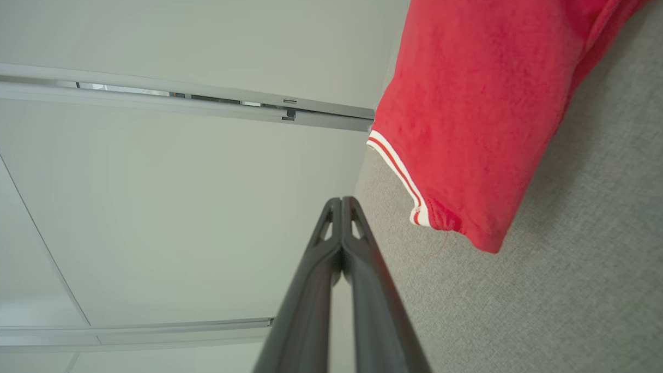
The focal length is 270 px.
| depth reading for the point at (513, 27) | 13.4 centimetres. |
| which farther the point at (206, 46) vs the point at (163, 318) | The point at (163, 318). |
| farther target (the point at (47, 86), the point at (204, 253)) | The point at (204, 253). |
| the point at (275, 220) vs the point at (202, 309) farther | The point at (202, 309). |
